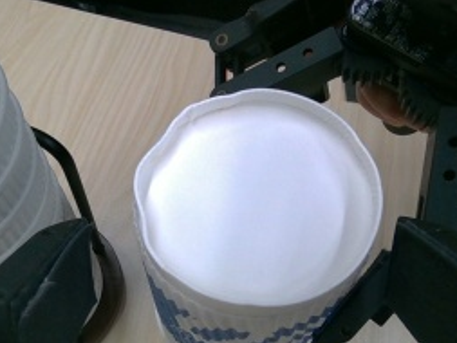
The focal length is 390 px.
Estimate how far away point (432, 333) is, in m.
0.076
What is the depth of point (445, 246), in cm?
7.5
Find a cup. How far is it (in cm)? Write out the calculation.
Position in the image: (259, 194)
Endpoints: (143, 259), (382, 204)
Size in pixels = √((382 - 143)² + (259 - 204)²) = 245 px
Real size ≈ 5.5 cm
Depth = focal length × real size / size in pixels = 390 × 5.5 / 245 = 8.8 cm
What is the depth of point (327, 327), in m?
0.125
